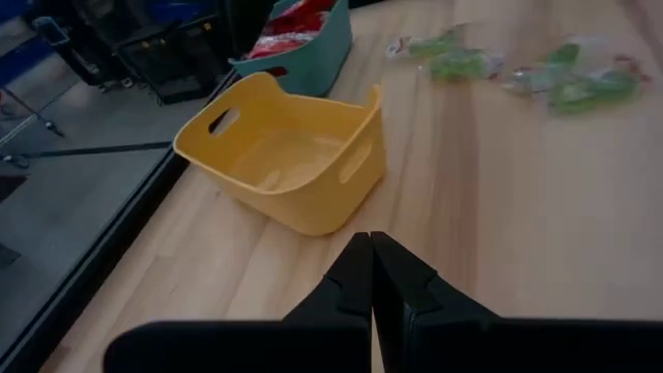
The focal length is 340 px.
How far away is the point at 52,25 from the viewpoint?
2.986m

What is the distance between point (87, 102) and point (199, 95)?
1.819 metres

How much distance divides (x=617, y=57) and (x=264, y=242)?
0.947 ft

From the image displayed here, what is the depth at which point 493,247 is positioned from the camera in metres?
0.180

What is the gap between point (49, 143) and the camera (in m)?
3.065

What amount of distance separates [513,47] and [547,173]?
15.2 centimetres

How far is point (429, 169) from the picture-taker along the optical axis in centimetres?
23.1

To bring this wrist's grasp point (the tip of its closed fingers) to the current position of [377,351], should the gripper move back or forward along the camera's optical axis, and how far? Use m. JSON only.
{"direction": "forward", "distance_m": 0.055}

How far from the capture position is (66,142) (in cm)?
293.5

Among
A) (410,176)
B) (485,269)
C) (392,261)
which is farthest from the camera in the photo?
(410,176)

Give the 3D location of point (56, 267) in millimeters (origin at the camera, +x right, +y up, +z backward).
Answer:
(-1453, -411, -1738)

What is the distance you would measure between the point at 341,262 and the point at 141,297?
0.733 ft

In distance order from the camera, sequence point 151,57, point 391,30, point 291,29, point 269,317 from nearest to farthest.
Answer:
point 269,317 < point 291,29 < point 391,30 < point 151,57

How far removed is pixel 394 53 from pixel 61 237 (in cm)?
230.9

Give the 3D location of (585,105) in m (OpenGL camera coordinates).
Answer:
(0.169, 0.057, -0.223)

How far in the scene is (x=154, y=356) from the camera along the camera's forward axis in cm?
3.7

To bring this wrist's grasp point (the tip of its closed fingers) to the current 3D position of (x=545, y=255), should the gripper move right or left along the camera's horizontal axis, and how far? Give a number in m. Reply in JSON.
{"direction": "right", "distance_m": 0.097}

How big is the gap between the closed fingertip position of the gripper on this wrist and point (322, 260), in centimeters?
10.7

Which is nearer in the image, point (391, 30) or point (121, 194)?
point (391, 30)

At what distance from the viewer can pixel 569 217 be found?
177 millimetres

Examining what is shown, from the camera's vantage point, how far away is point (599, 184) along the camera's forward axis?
0.599 ft

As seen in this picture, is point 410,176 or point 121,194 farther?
point 121,194

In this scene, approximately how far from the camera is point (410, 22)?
1.273ft

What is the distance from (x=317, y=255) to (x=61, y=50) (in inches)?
167.44

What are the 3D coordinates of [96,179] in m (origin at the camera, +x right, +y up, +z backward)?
(-1.612, 0.066, -2.261)

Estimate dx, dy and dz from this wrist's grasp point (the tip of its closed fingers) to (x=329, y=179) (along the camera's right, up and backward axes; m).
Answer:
(-0.012, 0.025, -0.081)

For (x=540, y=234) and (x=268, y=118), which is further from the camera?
(x=268, y=118)
